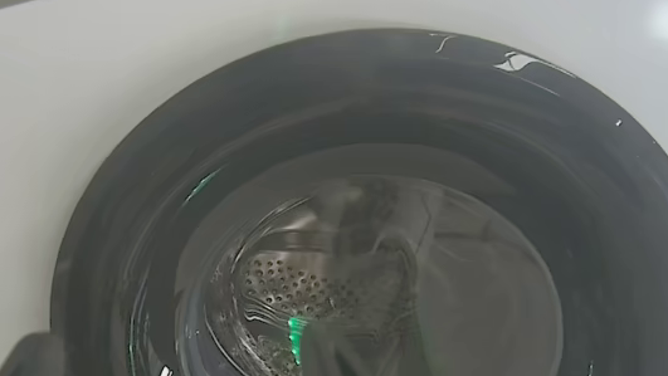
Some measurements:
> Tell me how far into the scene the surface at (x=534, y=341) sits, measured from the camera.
49.7 centimeters
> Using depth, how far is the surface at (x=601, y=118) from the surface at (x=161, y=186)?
25.7 centimeters
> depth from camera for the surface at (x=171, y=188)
40.1 centimeters
